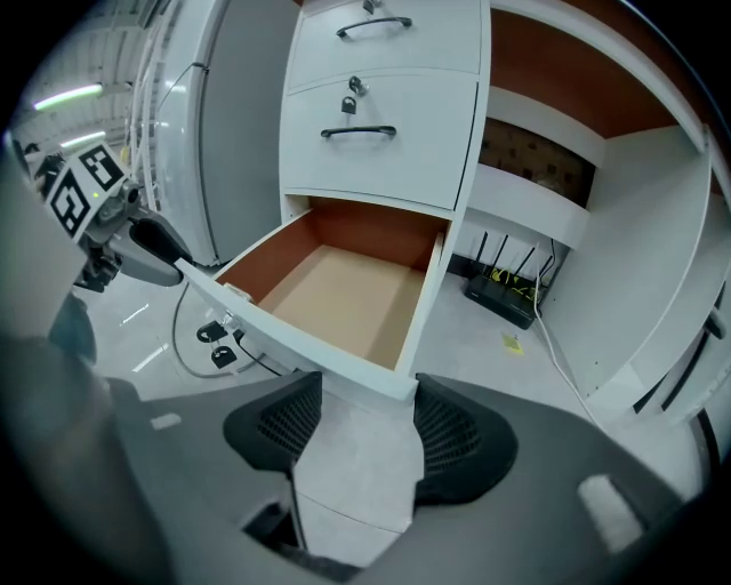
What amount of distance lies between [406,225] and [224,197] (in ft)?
1.925

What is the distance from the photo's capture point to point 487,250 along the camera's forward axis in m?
0.596

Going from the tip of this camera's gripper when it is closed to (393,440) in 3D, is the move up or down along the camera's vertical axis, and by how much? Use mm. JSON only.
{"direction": "down", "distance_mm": 165}

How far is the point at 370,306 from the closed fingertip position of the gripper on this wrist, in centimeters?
19.4

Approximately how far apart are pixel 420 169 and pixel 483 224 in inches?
20.83

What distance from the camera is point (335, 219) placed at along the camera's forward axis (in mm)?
355

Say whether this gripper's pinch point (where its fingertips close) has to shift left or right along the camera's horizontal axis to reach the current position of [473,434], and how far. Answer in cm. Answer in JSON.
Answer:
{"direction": "right", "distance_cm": 4.4}

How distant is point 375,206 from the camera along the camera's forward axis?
303 millimetres

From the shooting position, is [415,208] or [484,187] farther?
[484,187]

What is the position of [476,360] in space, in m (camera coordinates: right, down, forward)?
(0.250, 0.163, 0.342)

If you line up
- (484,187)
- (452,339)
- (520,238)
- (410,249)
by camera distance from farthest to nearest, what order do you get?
(520,238)
(484,187)
(452,339)
(410,249)

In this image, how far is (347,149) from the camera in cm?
20.7

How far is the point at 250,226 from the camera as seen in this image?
575 mm

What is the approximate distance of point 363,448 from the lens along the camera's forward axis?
0.189m

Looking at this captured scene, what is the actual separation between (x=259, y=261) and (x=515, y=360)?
23.88 inches

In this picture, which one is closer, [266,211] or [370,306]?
[370,306]

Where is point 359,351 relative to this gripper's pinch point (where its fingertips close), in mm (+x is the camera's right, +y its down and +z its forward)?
(-3, 17, 83)

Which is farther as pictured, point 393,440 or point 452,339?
point 452,339

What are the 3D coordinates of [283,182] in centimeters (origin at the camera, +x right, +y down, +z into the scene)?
(-15.8, -20.2, 27.5)

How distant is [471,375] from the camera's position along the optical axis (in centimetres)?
31.1

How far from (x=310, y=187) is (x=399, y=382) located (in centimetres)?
30.6

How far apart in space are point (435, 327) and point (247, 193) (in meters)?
0.765

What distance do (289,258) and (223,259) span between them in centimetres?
39.5

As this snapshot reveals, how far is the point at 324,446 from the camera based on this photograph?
18.6cm

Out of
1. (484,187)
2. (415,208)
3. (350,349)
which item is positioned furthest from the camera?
(484,187)

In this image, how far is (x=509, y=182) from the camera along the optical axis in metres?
0.399

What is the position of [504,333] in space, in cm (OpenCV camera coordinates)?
(39.4, 12.6, 41.6)
